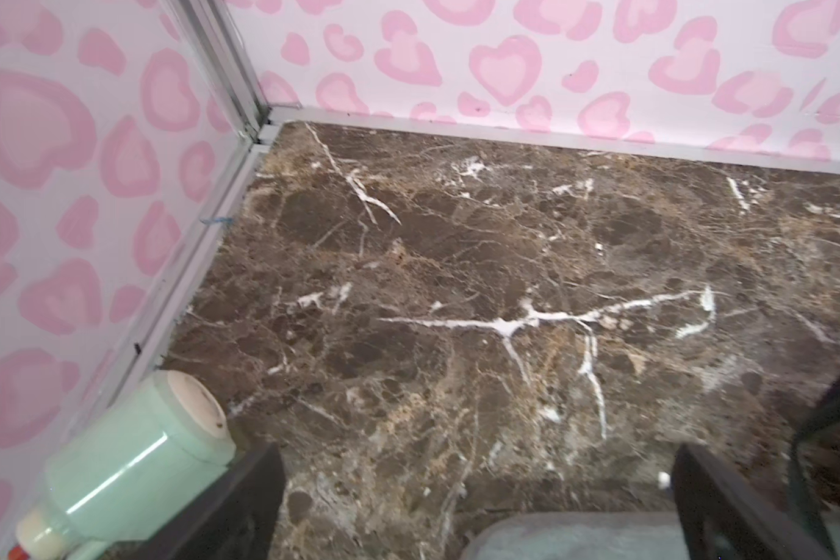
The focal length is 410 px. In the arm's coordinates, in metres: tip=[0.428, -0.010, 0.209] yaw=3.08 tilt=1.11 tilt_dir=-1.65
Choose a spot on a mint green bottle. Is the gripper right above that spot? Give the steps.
Mint green bottle: pixel (137, 462)
Spot straight below the gripper: (466, 521)
Gap right in the image ≈ -0.159 m
Gap up in the image ≈ 0.017 m
Image right, in the arm's axes = (cos(yaw), sin(yaw)) = (cos(3.08), sin(3.08)) = (-0.998, 0.062)
Image up, in the arm's axes = (-sin(yaw), cos(yaw)) = (-0.062, -0.998)
Move = gap right · image right + gap up · image up = -0.159 · (-0.998, 0.062) + 0.017 · (-0.062, -0.998) = (0.158, -0.027) m
Goal = tip + move = (0.428, -0.010) + (0.158, -0.027) = (0.586, -0.037) m
Distance to move = √(0.158² + (-0.027)²) = 0.160 m
Lined up (within 0.02 m)? 0.160 ≥ 0.02, so no
